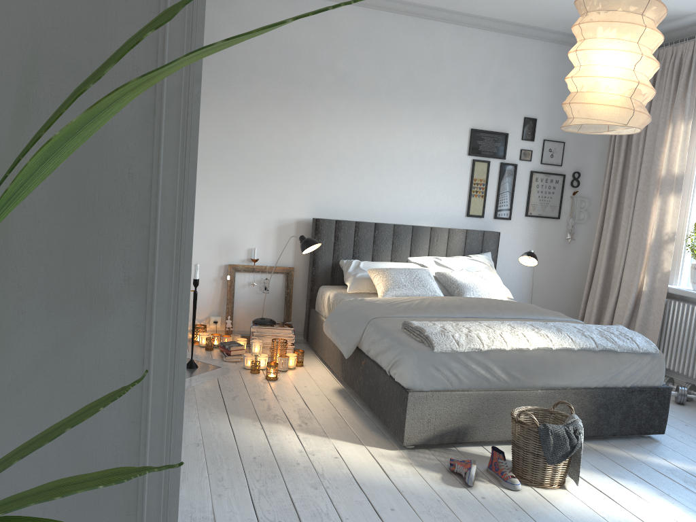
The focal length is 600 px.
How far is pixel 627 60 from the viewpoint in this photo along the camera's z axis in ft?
7.25

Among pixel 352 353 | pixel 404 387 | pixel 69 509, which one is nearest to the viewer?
pixel 69 509

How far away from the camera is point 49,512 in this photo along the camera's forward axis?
105 cm

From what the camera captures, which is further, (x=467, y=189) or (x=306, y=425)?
(x=467, y=189)

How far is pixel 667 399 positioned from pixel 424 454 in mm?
1532

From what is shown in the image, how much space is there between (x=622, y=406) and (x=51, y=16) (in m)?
3.35

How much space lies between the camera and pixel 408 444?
9.84 feet

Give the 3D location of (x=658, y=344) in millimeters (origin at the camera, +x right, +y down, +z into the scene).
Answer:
(2516, 585, 4886)

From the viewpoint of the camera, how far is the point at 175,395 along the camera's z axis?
3.55ft

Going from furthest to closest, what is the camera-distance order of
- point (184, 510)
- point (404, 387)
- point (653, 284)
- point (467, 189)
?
point (467, 189), point (653, 284), point (404, 387), point (184, 510)

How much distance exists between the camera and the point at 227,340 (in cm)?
460

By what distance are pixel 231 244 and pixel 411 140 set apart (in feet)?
5.72

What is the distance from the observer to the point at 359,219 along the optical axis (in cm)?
507

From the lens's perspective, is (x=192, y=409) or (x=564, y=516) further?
(x=192, y=409)

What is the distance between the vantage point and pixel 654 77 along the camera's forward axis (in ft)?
16.3

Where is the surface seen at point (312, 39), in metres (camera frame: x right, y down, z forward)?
(-0.28, -1.83, 4.74)

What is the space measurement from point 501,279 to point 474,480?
122 inches

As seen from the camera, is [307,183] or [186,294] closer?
[186,294]

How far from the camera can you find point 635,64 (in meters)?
2.22

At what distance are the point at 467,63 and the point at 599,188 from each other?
5.86 ft

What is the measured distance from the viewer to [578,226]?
18.7 feet

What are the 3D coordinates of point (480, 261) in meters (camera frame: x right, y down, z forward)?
(1.11, -0.09, 5.05)

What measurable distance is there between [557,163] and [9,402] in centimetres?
532
